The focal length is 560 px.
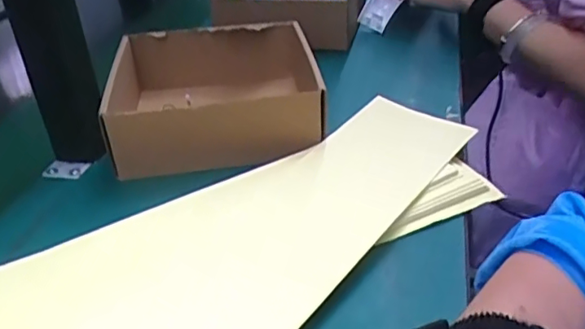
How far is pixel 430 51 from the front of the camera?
31.99 inches

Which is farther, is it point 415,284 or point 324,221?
point 324,221

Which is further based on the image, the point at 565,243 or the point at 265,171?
the point at 265,171

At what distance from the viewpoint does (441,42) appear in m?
0.796

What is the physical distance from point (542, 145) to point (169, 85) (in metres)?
0.502

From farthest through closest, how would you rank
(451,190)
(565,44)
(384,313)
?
(565,44) → (451,190) → (384,313)

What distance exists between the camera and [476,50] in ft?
2.542

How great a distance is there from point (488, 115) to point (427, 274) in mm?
575

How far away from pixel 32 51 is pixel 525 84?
629mm

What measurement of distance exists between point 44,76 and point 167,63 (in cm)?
19.7

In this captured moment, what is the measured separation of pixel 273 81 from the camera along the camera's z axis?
714 millimetres

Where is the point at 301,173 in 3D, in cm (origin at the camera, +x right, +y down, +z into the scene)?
(0.8, 0.8, 50.7)

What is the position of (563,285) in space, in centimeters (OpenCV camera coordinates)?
(14.1, 6.3, 29.3)

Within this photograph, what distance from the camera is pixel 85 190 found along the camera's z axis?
1.711ft

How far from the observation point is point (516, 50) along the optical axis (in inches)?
27.11

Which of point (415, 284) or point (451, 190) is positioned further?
point (451, 190)

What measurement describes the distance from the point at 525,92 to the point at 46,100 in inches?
24.59

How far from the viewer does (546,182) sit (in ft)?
2.548

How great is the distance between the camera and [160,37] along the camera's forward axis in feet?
2.147

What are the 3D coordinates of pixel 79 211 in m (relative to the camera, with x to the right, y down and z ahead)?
(-0.187, 0.041, 0.493)

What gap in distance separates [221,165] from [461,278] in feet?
0.796

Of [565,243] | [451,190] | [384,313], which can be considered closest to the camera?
[565,243]

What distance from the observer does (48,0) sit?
1.577 ft
